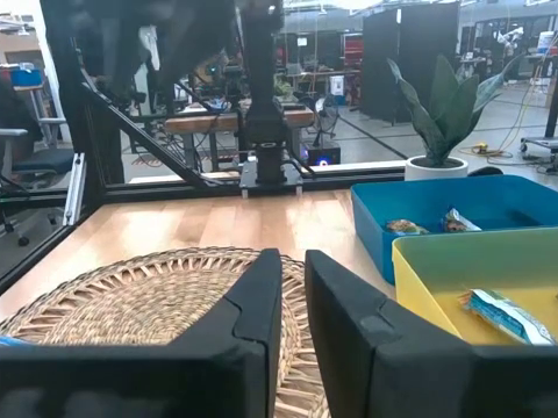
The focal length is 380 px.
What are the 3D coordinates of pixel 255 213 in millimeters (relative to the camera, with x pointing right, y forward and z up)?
(-44, 677, -7)

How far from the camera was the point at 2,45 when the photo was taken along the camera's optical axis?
3.399 m

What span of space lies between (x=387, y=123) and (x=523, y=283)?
5071mm

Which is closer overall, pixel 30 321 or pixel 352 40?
pixel 30 321

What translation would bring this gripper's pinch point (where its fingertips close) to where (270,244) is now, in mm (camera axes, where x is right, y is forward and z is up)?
(-19, 447, -35)

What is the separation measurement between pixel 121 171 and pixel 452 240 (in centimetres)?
67.1

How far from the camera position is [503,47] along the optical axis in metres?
4.204

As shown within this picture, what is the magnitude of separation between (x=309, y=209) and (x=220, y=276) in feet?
0.874

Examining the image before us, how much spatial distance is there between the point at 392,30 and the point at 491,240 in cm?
501.0

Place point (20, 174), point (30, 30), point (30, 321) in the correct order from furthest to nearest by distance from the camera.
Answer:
point (30, 30)
point (20, 174)
point (30, 321)

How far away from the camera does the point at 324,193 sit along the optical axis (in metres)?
0.755

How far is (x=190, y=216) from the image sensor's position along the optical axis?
681 mm

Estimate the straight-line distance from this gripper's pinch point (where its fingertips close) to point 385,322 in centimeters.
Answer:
4.7

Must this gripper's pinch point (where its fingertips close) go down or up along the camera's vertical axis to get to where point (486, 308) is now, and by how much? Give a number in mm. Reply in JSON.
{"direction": "down", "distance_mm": 76}

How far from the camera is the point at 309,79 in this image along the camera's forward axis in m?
4.943

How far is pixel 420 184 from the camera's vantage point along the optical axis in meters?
0.570

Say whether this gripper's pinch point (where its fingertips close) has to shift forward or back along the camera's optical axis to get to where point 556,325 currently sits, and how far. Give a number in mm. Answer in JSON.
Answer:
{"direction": "forward", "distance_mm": 248}

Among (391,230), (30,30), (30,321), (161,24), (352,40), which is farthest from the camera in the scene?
(352,40)

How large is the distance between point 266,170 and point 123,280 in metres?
0.373

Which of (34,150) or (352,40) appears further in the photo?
(352,40)

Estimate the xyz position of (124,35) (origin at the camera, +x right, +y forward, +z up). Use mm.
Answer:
(-127, 299, 144)

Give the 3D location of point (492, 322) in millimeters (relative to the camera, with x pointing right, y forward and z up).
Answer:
(195, 347, -104)

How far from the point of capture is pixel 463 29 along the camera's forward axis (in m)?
4.358

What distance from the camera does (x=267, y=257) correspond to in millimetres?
97

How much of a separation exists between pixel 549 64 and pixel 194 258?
4511 millimetres

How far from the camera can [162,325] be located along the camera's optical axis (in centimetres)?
37.7

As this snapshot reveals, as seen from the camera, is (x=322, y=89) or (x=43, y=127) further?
(x=322, y=89)
